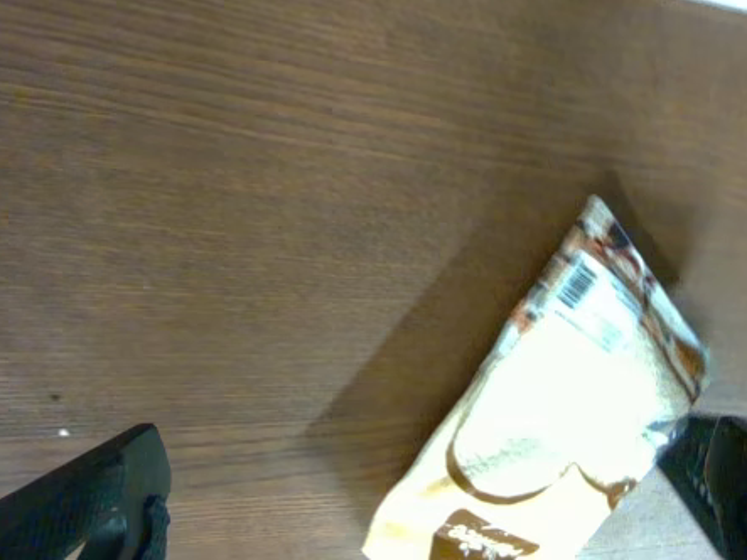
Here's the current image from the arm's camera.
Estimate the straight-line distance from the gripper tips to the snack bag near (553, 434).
219 millimetres.
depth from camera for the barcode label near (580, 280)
294 millimetres.
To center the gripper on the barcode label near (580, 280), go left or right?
Right.
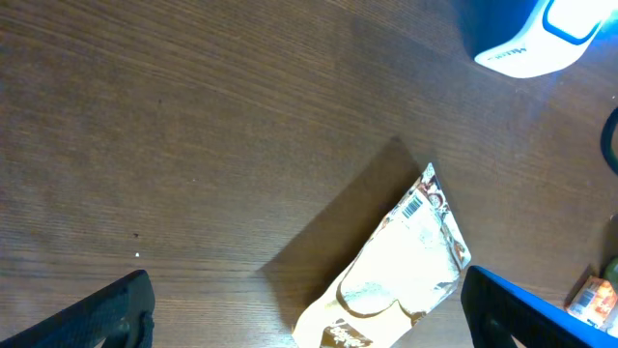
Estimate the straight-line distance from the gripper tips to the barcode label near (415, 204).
251 millimetres.
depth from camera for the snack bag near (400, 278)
322 millimetres.
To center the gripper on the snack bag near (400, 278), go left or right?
Right.
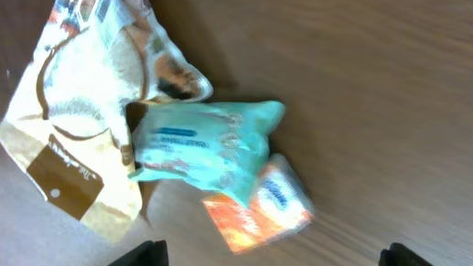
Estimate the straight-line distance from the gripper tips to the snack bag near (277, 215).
129 millimetres.
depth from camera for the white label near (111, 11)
239 millimetres.
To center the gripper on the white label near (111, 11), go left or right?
Left.
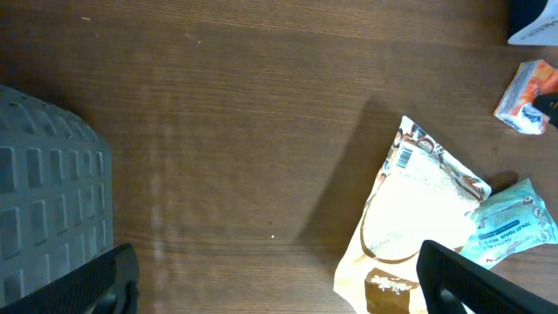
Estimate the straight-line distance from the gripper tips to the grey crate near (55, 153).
211 millimetres.
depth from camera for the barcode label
323 millimetres.
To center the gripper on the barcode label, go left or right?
Right.
